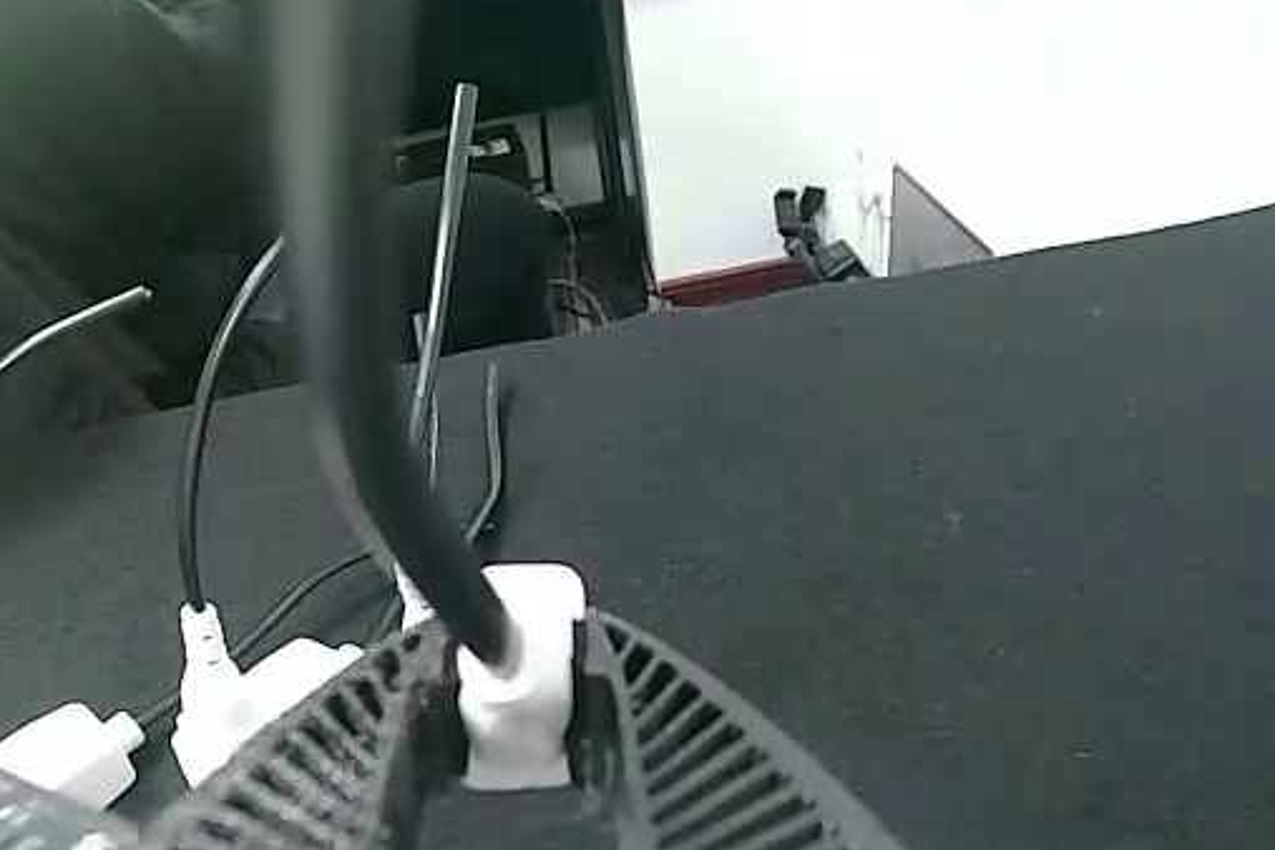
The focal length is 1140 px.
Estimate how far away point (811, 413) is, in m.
0.378
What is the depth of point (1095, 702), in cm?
27.3
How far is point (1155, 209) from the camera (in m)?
0.721
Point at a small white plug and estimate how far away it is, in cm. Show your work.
Position in the image: (66, 753)
Opposite edges: (23, 727), (133, 771)
Size in pixels = √((133 − 23)² + (771 − 727)²) = 118 px
True size ≈ 3.0 cm
Distance from the camera = focal length × true size ÷ size in pixels = 1140 × 3.0 ÷ 118 = 29.0 cm
